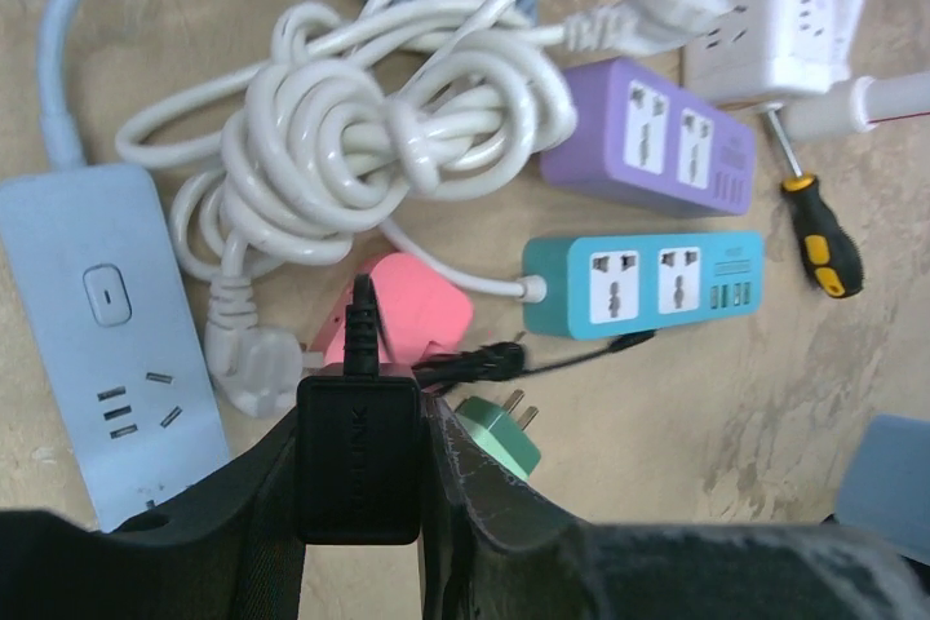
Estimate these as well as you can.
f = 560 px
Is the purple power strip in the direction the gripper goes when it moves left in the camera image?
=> no
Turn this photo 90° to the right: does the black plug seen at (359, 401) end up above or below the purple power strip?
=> above
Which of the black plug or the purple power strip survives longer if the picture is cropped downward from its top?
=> the black plug
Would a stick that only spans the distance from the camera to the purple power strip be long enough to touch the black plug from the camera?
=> yes
